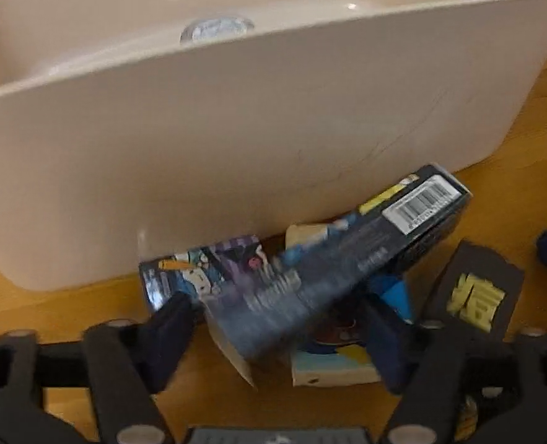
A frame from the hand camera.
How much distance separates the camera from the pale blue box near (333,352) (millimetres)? 162
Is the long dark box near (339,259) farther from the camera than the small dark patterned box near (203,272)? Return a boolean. false
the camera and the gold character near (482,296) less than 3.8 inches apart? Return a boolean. false
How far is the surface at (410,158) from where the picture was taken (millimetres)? 189
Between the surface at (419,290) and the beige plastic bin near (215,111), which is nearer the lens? beige plastic bin near (215,111)
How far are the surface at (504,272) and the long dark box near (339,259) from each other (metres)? 0.07
